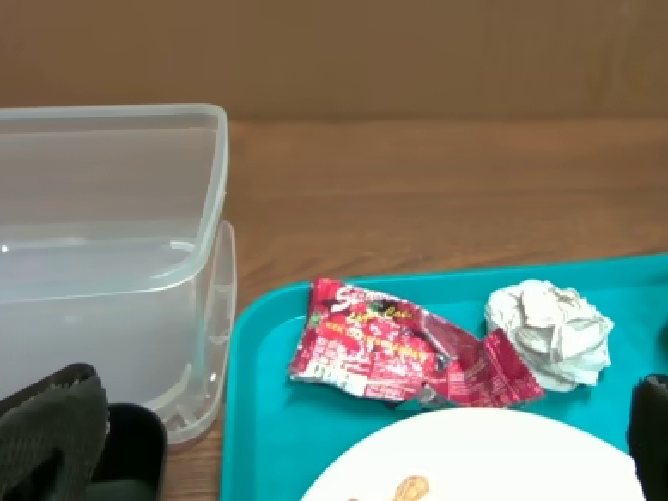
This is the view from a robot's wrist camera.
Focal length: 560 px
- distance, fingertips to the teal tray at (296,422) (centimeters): 20.6
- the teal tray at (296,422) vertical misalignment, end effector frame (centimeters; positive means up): -15.4
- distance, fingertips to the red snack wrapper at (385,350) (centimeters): 21.4
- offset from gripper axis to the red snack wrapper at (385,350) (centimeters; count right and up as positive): [0.9, -13.5]
